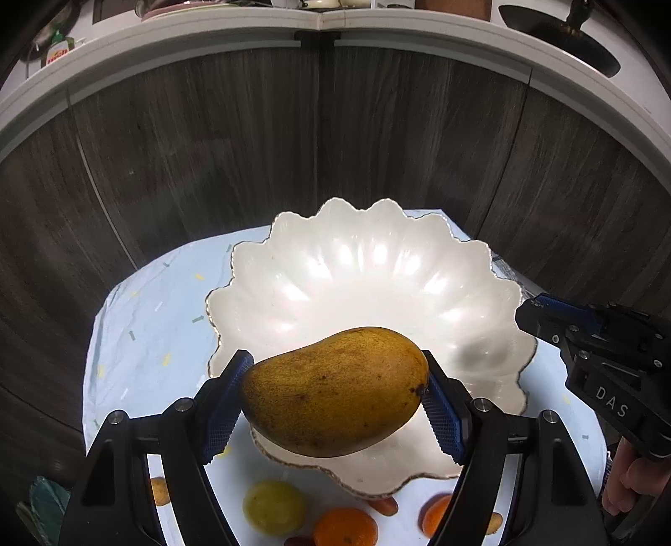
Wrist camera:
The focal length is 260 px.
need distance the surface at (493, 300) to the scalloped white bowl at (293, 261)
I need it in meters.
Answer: 0.213 m
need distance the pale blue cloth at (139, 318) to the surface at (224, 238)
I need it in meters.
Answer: 0.162 m
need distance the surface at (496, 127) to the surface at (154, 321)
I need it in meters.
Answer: 0.520 m
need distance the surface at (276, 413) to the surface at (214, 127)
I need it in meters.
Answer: 0.408 m
